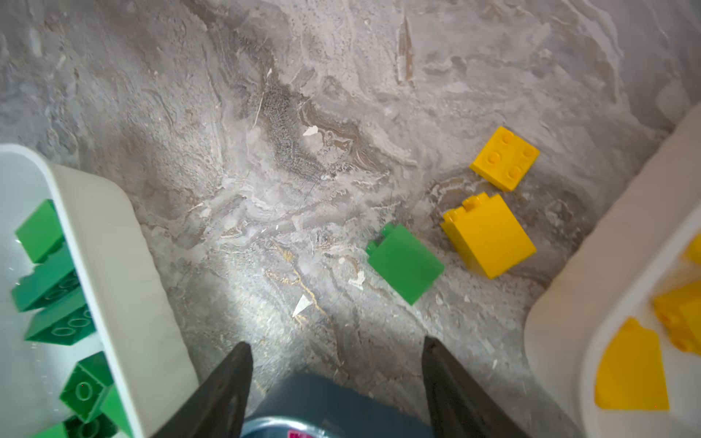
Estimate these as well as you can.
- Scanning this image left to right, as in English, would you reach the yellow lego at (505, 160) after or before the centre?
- after
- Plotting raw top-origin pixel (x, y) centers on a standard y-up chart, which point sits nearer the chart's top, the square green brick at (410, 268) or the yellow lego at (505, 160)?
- the square green brick
